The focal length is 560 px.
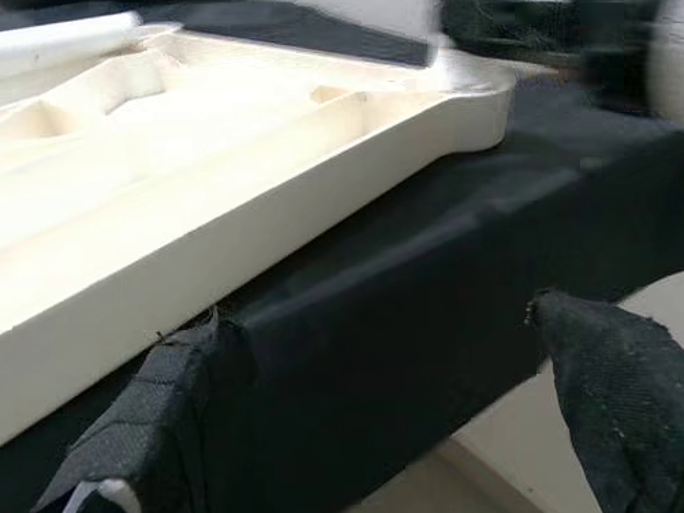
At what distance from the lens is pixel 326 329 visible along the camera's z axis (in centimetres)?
18.5

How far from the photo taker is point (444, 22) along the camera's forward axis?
237 millimetres

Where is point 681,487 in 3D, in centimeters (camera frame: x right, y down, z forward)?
(3.9, 2.7, 6.1)

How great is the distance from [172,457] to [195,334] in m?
0.03

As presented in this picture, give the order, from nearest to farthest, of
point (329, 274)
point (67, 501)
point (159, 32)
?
point (67, 501)
point (329, 274)
point (159, 32)

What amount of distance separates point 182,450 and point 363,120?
0.704 ft

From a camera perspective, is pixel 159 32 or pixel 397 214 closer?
pixel 397 214

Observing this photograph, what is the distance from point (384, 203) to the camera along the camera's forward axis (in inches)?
8.89

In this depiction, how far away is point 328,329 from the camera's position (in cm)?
18.6

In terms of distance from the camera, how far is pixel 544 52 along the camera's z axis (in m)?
0.20

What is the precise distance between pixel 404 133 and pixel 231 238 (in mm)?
89

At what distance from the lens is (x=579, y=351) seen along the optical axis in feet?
0.28

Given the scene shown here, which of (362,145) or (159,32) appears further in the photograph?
(159,32)

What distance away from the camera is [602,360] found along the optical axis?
7.9 cm

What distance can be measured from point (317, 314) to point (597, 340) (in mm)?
111

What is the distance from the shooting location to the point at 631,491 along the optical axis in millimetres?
70

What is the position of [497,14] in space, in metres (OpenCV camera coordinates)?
(0.061, -0.095, 0.213)

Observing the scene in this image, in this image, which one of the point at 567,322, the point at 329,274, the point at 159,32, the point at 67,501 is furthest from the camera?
the point at 159,32

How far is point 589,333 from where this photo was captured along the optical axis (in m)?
0.08

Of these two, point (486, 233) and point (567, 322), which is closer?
point (567, 322)

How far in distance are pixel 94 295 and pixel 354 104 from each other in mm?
158

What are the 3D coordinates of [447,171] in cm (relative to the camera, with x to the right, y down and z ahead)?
(4.7, -3.8, 24.6)
